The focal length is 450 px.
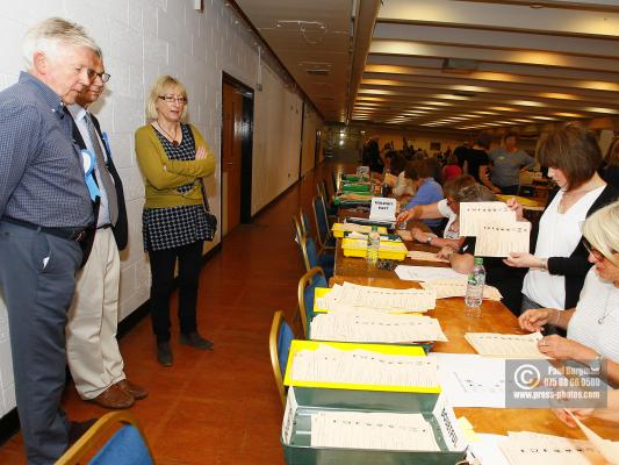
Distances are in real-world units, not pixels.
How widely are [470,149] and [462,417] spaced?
284 inches

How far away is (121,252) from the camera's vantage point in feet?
10.0

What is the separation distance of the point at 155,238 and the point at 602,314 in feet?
7.05

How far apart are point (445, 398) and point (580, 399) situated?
0.40 m

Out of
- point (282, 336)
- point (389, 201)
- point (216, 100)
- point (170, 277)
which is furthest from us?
point (216, 100)

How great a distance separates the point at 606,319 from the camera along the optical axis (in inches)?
56.7

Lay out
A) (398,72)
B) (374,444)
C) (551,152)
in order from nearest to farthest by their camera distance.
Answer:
(374,444), (551,152), (398,72)

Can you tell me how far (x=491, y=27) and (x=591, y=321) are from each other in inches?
189

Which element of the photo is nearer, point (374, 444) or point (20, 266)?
point (374, 444)

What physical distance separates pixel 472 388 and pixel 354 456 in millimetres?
488

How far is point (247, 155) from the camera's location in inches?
259

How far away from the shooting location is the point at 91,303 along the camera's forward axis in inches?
81.4

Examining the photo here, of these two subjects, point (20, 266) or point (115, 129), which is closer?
point (20, 266)

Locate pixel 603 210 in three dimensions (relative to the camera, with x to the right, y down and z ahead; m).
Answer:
(0.92, -0.07, 1.38)

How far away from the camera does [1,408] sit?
6.53 ft

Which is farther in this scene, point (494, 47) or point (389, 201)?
point (494, 47)

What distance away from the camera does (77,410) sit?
2.24 meters

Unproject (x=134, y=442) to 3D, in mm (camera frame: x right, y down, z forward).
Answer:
(-369, 442, 952)

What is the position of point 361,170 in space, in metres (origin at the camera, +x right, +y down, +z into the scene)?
(1.02, -1.21, 8.66)

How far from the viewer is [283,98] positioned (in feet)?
31.0

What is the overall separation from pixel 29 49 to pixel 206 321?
7.34 feet

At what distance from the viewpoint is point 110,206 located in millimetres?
2080

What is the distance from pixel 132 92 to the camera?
2.98 metres
